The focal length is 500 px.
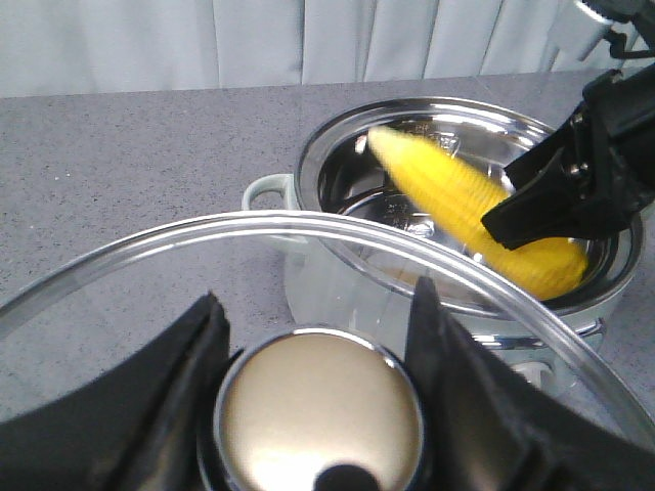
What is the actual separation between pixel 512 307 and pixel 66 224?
1.452 ft

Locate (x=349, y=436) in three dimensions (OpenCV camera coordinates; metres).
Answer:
(0.004, 0.039, 0.091)

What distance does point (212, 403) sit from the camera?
0.10 metres

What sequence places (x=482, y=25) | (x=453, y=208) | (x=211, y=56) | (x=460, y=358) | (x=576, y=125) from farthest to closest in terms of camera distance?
(x=482, y=25)
(x=211, y=56)
(x=453, y=208)
(x=576, y=125)
(x=460, y=358)

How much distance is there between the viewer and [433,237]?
1.460 feet

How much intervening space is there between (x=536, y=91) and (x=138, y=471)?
80.4 centimetres

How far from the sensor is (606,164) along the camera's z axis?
10.15 inches

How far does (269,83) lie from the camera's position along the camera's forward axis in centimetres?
71.3

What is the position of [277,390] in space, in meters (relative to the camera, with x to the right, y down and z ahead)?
(-0.010, 0.032, 0.097)

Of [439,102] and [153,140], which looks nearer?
[439,102]

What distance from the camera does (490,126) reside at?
0.43 m

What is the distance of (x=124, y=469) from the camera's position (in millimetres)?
64

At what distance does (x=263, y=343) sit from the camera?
0.10 m

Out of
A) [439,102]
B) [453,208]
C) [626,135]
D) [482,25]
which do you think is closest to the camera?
[626,135]

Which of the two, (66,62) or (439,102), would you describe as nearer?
(439,102)

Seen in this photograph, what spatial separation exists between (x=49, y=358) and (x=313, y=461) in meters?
0.36

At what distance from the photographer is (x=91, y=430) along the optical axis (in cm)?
6.7

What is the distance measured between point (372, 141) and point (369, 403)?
13.22 inches

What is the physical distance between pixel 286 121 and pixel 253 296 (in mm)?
292

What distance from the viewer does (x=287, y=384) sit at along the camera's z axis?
0.10 meters

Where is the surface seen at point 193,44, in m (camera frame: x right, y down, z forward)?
(-0.173, -0.230, 0.651)

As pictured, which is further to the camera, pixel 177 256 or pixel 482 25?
pixel 482 25

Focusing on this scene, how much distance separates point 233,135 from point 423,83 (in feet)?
1.01
